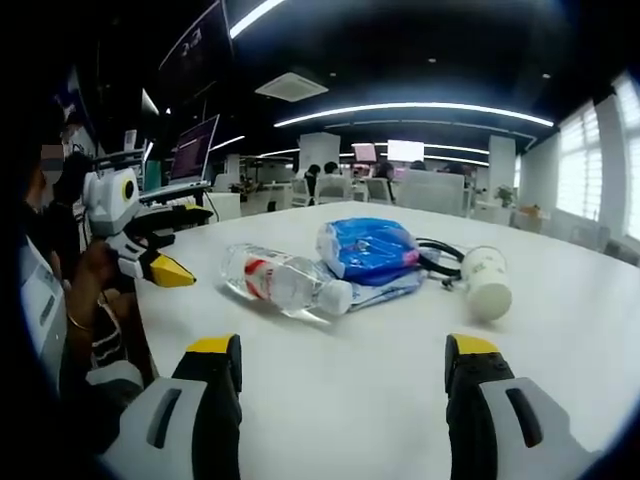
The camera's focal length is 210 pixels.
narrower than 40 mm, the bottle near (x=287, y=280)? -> No.
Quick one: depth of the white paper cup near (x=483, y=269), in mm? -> About 203 mm.
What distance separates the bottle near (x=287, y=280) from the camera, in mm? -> About 202 mm.
